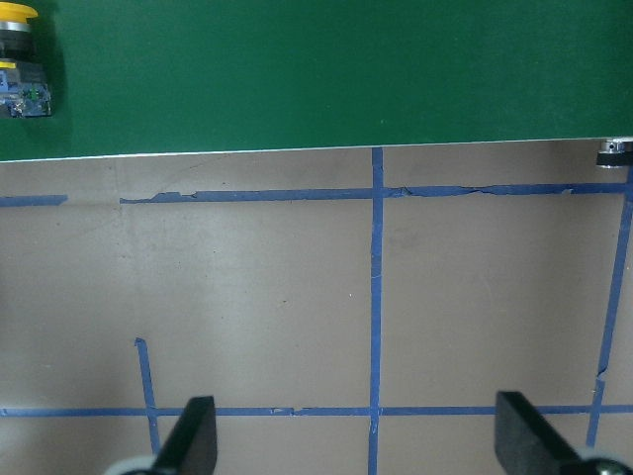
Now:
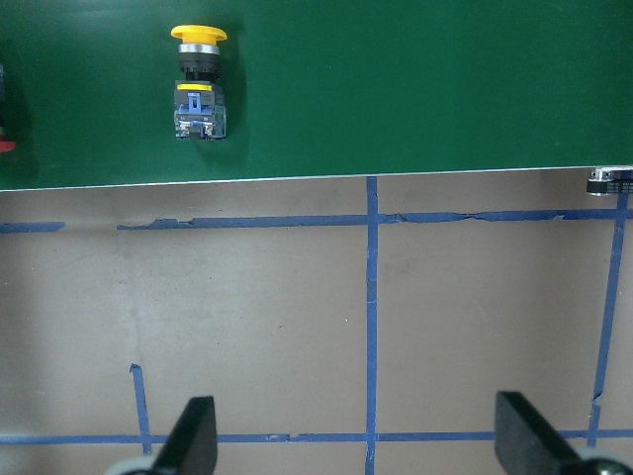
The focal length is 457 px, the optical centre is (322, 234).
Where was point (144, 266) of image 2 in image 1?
[148, 240]
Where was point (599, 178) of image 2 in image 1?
[610, 150]
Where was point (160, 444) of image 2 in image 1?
[165, 417]
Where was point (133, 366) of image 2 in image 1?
[137, 340]
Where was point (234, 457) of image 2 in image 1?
[239, 430]
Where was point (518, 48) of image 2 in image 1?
[530, 14]
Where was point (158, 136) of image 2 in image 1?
[160, 105]
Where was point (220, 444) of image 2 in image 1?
[224, 419]
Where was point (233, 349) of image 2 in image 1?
[237, 324]
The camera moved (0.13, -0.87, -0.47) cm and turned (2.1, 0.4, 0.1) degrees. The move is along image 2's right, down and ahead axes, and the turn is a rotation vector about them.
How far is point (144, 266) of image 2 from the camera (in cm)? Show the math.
Same point in image 1: (148, 240)
Lens distortion: small
Without the rotation = (148, 240) rotated by (-2.1, -0.4, -0.1) degrees = (144, 257)
Disparity in y = 257 - 266 = -9 px, too small to triangulate
Depth by eye ≈ 45.5 cm
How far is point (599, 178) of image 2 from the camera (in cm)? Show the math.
Same point in image 1: (610, 150)
Lens distortion: small
Without the rotation = (610, 150) rotated by (-2.1, -0.4, -0.1) degrees = (604, 167)
Disparity in y = 167 - 178 = -11 px
Pixels from centre = 167 - 234 = -67 px
Depth = (focal length * move down - pixels from centre * move ahead) / disparity = (457 * (-0.87) - (-67) * (-0.47)) / (-11) = (-397.59 - 31.49) / (-11) = -429.08 / (-11) = 39.0 cm
